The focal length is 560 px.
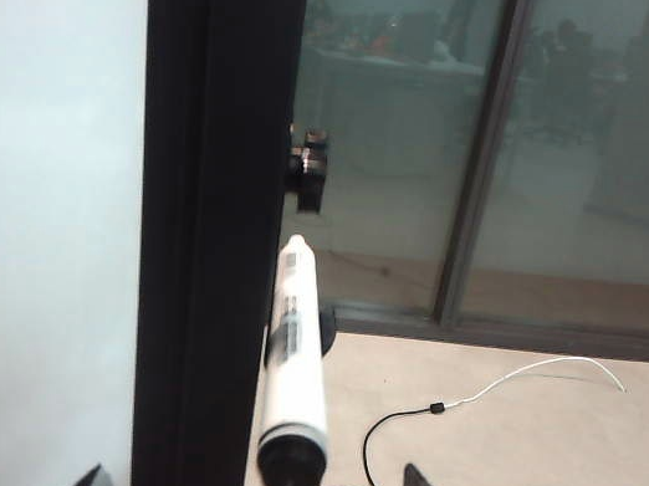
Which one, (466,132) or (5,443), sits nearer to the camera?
(5,443)

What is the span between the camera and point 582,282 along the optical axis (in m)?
1.82

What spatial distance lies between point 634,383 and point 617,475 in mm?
504

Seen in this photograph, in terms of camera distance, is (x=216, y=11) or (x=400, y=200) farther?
(x=400, y=200)

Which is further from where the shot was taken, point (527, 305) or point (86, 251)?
point (527, 305)

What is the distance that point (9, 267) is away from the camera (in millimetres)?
161

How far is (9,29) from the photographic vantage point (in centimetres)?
14.0

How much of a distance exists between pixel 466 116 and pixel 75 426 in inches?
61.09

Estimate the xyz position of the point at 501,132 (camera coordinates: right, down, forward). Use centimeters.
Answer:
(48.9, -30.6, 158.5)

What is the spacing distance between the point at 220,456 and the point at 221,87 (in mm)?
107

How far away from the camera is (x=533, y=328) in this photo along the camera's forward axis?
1.88 meters

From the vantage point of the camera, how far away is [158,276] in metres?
0.15

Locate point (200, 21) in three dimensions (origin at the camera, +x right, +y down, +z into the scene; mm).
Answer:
(-28, -50, 130)

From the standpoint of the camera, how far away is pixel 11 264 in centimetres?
16.1

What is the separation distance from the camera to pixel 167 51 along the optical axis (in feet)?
0.44

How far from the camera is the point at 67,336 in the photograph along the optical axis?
6.69 inches

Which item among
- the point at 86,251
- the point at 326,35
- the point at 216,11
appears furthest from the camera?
the point at 326,35

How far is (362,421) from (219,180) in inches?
55.52

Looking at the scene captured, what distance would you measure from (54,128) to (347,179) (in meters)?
1.51

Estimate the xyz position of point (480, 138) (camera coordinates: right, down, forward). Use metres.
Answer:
(0.436, -0.292, 1.599)

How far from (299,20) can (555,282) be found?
185.2 centimetres

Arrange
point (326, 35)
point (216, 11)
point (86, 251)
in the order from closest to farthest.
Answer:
point (216, 11), point (86, 251), point (326, 35)

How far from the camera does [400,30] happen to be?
149.4 centimetres
